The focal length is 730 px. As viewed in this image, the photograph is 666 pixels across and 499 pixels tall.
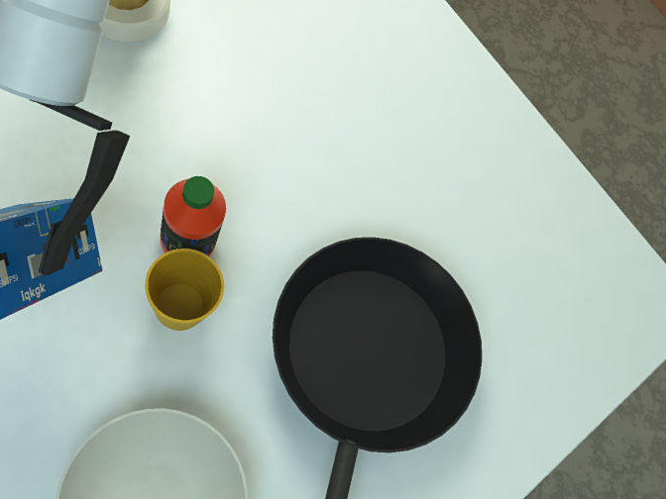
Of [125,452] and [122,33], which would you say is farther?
[122,33]

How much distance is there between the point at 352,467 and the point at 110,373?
267 mm

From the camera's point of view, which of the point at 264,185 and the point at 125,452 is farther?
the point at 264,185

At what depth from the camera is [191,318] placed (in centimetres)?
79.5

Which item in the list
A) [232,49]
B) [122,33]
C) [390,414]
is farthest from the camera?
[232,49]

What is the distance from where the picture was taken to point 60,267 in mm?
574

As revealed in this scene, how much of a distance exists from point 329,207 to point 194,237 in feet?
0.671

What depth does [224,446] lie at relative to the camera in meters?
0.719

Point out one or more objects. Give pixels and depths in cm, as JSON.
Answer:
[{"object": "pan", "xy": [376, 349], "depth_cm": 83.8}, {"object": "cup", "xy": [183, 288], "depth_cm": 80.4}, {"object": "bottle", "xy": [192, 216], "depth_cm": 72.6}]

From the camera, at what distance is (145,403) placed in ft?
2.477

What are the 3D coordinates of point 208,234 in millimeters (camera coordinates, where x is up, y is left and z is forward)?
(16, 127, 747)

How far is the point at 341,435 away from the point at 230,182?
320 mm

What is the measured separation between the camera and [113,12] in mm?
868

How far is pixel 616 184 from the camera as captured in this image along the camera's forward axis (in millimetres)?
2174

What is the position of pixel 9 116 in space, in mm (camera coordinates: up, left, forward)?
(151, 367, 826)

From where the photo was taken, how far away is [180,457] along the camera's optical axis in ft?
2.422

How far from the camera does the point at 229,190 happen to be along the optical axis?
2.836 feet

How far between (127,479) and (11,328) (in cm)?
19.5
